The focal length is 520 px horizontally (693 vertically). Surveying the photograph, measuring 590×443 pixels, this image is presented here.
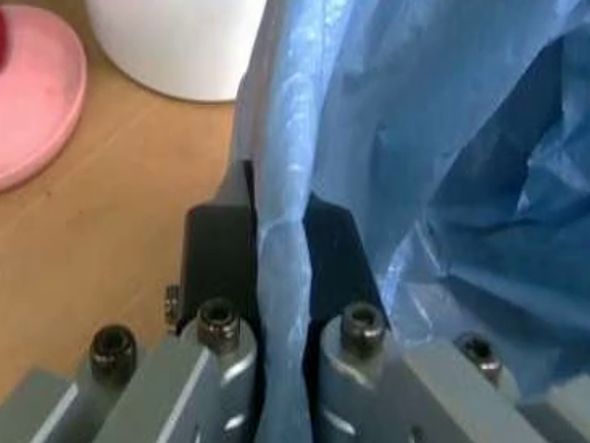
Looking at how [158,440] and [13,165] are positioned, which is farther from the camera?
[13,165]

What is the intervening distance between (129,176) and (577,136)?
44.8 centimetres

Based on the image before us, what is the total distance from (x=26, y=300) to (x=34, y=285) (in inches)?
0.53

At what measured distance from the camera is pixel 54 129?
57.4 centimetres

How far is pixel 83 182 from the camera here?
555 mm

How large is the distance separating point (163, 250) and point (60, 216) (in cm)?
11.8

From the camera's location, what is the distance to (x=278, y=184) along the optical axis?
10.3cm

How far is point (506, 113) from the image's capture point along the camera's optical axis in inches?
9.23

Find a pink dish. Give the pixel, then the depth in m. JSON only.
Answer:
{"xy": [13, 110], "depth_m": 0.586}

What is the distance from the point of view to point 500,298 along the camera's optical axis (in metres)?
0.282

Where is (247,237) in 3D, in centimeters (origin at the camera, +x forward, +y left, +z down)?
(11.2, 1.0, 0.3)

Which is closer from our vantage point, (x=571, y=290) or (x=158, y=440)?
(x=158, y=440)

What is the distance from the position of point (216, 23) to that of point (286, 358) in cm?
49.4

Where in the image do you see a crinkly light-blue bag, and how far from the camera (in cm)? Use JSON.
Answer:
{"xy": [479, 92], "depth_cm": 21.0}

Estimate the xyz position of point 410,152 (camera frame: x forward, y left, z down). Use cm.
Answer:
(23.3, -4.8, -2.3)

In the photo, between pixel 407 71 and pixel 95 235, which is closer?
pixel 407 71

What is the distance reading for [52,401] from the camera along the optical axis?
0.077m

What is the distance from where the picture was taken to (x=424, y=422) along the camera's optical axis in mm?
79

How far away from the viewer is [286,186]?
0.102 meters
